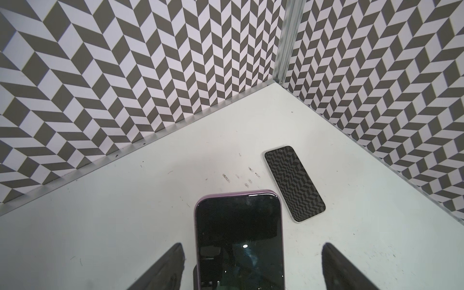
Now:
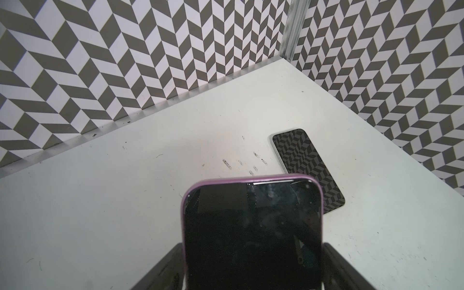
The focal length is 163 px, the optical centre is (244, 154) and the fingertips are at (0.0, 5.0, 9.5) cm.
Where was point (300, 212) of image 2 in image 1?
[273, 219]
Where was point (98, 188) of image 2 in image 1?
[122, 200]
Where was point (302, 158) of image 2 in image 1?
[290, 171]
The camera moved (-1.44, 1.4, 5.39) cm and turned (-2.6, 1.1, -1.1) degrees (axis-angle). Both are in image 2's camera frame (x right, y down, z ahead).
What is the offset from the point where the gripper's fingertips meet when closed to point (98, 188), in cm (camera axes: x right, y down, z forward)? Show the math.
In image 1: (122, 200)
Lens distortion: small
Corrected for the turn = (122, 200) rotated by (2.6, -1.1, 1.1) degrees = (118, 190)
Parallax in x = 118 − 98 = 20 px
Pixels from centre = 118 − 244 = -126 px
Depth = (focal length × move right − pixels from centre × move ahead) / parallax = (163 × (-1.44) − (-126) × 5.39) / 20 = (-234.72 − (-679.14)) / 20 = 444.42 / 20 = 22.2 cm
Right of the camera ≈ -20.1 cm
Down from the camera ≈ 4.4 cm
From the fingertips = (right, down, depth) − fingertips = (-20.1, 4.4, 22.2) − (0.0, 5.0, 9.5) = (-20.1, -0.6, 12.7) cm
If I closed now, would that point be between the fingertips? no
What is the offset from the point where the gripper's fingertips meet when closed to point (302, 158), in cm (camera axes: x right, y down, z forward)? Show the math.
In image 1: (290, 171)
Lens distortion: small
Corrected for the turn = (290, 171) rotated by (2.6, -1.1, 1.1) degrees = (286, 164)
Parallax in x = 286 − 302 = -16 px
Pixels from centre = 286 − 244 = 42 px
Depth = (focal length × move right − pixels from centre × move ahead) / parallax = (163 × (-1.44) − 42 × 5.39) / (-16) = (-234.72 − 226.38) / (-16) = -461.1 / (-16) = 28.8 cm
Right of the camera = (x − centre x) × depth / focal length = (302 − 244) × 28.8 / 163 = 10.2 cm
Down from the camera = (y − centre y) × depth / focal length = (158 − 154) × 28.8 / 163 = 0.7 cm
From the fingertips = (right, down, depth) − fingertips = (10.2, 0.7, 28.8) − (0.0, 5.0, 9.5) = (10.2, -4.3, 19.3) cm
If I closed now, would that point be between the fingertips? no
